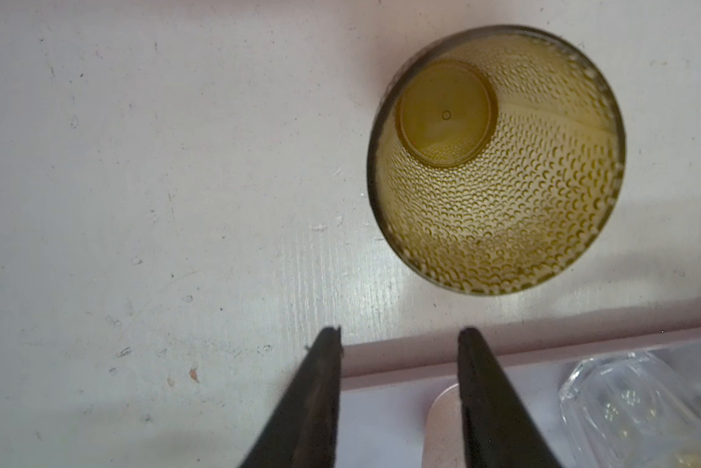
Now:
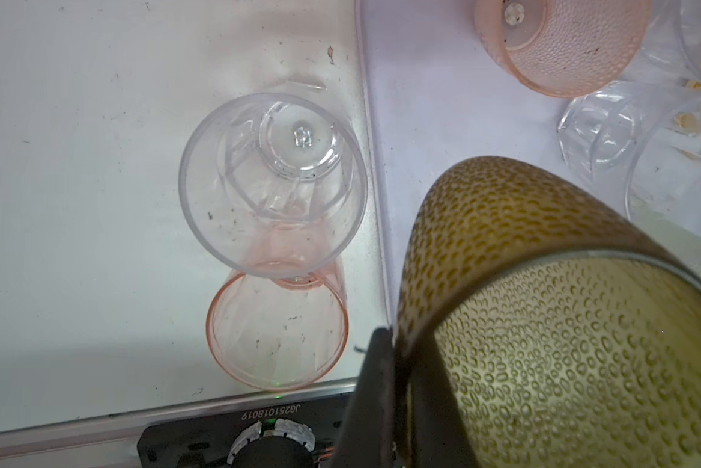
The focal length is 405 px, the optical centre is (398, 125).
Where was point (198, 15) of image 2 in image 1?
[99, 440]
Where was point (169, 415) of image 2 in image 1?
out of view
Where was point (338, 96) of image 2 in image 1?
out of view
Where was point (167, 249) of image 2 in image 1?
out of view
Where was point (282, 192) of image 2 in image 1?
out of view
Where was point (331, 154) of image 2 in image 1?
out of view
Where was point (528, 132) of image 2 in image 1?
out of view
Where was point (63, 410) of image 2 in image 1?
out of view
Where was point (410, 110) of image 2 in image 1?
out of view
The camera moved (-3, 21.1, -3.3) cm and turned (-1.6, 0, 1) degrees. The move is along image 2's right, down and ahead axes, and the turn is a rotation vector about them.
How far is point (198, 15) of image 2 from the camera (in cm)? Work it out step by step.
In image 1: (99, 440)
Lens distortion: small, but non-square pixels can throw off triangulation
Estimated depth: about 24.5 cm
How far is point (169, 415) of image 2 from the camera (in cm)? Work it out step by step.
In image 1: out of view, so can't triangulate
Estimated depth: about 30.9 cm
